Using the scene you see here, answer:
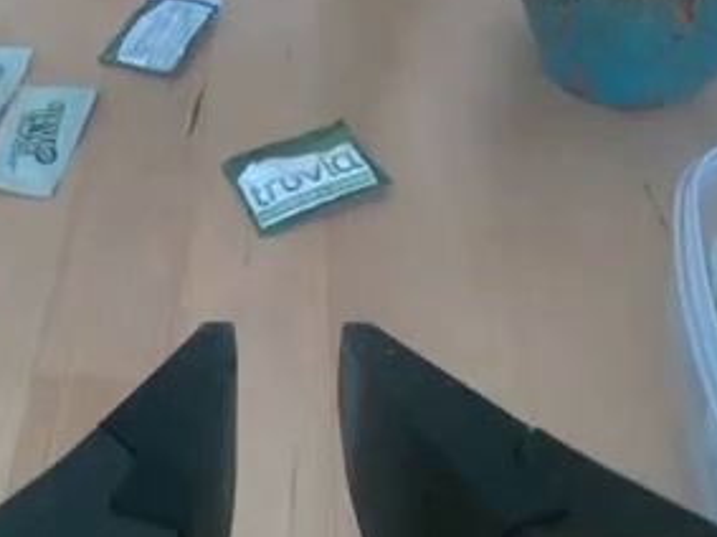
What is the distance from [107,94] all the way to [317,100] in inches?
3.49

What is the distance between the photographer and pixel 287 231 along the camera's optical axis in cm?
28.9

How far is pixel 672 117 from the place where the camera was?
0.330 metres

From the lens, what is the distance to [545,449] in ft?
0.246

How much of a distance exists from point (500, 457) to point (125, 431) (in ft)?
0.105

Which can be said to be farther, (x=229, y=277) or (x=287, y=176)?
(x=287, y=176)

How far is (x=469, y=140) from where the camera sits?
320mm

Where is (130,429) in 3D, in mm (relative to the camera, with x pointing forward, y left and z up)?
(71, 20, -14)

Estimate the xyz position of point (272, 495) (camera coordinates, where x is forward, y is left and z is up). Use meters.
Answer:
(0.230, 0.025, -0.063)

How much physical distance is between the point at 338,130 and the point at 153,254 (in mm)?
89

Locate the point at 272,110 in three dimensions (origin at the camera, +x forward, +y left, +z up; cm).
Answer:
(32.8, 3.5, 6.4)

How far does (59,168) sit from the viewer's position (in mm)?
304

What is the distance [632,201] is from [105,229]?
0.185 metres

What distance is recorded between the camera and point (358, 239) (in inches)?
11.33

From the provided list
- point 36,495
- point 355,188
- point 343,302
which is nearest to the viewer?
point 36,495

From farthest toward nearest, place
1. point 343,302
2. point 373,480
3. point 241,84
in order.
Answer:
point 241,84 > point 343,302 > point 373,480

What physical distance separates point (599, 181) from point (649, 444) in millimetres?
102

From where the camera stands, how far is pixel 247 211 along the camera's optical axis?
294 millimetres

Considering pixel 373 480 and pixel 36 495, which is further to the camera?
pixel 373 480

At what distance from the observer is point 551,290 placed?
10.95 inches

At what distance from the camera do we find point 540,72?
34.5 cm

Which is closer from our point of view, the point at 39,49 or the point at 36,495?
the point at 36,495

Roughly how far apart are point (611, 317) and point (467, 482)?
212mm
